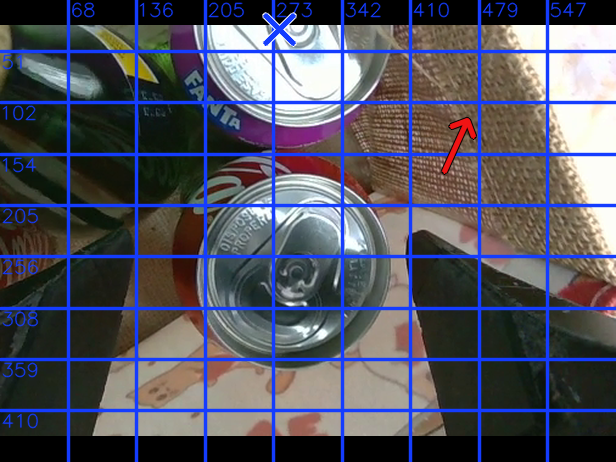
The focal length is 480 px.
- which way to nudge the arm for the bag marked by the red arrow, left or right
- right
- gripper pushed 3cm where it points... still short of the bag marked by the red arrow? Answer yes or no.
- no
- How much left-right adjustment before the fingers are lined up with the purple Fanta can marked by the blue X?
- right: 0.2cm
